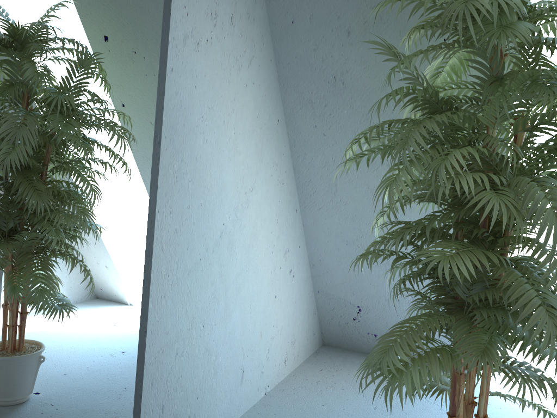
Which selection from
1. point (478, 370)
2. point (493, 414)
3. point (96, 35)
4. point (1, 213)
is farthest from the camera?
point (493, 414)

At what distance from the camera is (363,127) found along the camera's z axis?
98.0 inches

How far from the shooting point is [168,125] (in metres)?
1.67

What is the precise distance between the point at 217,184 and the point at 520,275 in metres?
1.20

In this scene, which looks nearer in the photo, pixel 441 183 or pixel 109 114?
pixel 441 183

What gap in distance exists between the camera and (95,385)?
4.85 ft

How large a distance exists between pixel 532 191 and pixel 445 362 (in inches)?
20.2

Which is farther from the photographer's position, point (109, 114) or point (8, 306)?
point (109, 114)

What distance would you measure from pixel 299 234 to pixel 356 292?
2.02 feet

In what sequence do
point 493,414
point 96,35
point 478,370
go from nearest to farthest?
point 478,370, point 96,35, point 493,414

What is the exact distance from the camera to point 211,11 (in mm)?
1857

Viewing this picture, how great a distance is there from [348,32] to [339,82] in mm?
249

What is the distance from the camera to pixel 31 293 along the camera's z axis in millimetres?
1231

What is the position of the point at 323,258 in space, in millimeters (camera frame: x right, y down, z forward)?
(296, 328, 3182)

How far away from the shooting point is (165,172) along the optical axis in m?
1.68

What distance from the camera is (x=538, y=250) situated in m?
1.34

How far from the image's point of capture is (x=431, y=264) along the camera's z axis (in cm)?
125

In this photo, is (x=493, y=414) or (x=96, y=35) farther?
(x=493, y=414)

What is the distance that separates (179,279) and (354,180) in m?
1.27

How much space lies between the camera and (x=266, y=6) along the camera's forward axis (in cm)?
229

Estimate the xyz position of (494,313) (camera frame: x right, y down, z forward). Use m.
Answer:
(0.65, 0.31, 1.45)

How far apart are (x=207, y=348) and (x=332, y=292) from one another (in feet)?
4.75

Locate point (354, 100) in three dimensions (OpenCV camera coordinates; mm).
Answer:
(384, -542, 2421)
